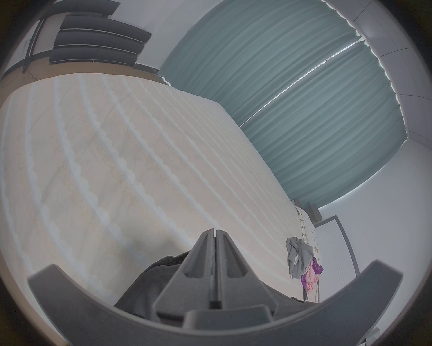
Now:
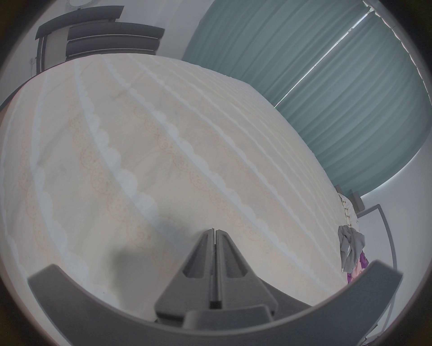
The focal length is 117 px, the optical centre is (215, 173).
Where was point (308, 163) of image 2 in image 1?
[259, 183]
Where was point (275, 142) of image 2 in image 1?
[223, 170]
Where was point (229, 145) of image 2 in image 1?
[174, 182]
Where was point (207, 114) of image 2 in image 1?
[161, 154]
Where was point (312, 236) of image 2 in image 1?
[246, 249]
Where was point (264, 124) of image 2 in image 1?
[216, 153]
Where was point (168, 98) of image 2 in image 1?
[130, 140]
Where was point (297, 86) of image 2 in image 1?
[264, 109]
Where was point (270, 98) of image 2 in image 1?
[238, 117]
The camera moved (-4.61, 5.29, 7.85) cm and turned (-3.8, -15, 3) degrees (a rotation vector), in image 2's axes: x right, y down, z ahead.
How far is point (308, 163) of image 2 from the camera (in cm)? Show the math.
Match in image 1: (259, 183)
Lens distortion: too large to triangulate
Depth ≈ 47.8 cm
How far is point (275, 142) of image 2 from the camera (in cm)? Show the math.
Match in image 1: (223, 170)
Lens distortion: too large to triangulate
Depth ≈ 33.1 cm
